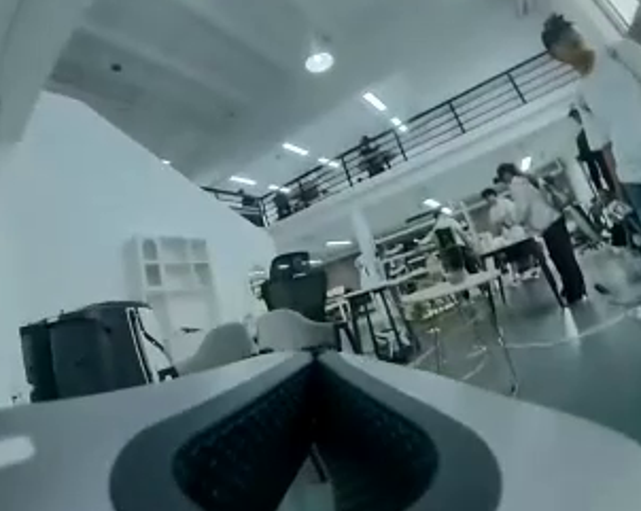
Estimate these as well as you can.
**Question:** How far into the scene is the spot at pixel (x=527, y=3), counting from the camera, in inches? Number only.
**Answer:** 154.7

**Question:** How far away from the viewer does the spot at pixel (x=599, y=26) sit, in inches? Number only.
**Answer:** 123.5

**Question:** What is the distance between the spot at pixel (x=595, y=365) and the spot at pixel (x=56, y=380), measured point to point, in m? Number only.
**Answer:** 3.333

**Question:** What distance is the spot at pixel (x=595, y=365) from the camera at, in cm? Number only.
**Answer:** 162.1

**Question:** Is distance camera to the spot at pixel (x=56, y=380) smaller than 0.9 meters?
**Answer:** No.

